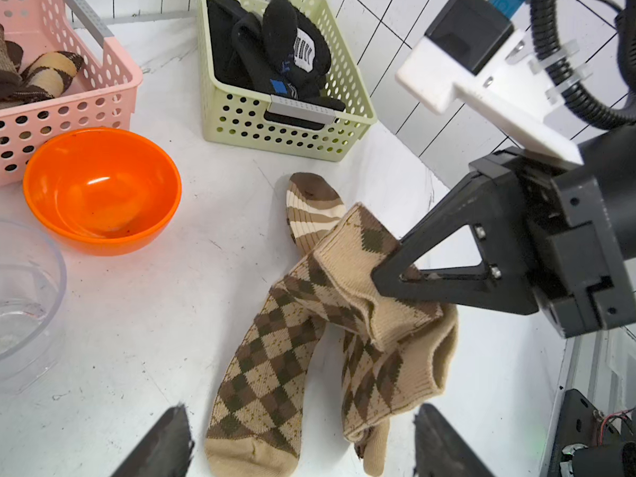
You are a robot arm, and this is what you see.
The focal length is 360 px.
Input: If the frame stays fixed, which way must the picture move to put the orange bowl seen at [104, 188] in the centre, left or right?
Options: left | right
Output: right
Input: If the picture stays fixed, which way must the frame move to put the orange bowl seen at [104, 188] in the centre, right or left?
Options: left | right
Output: left
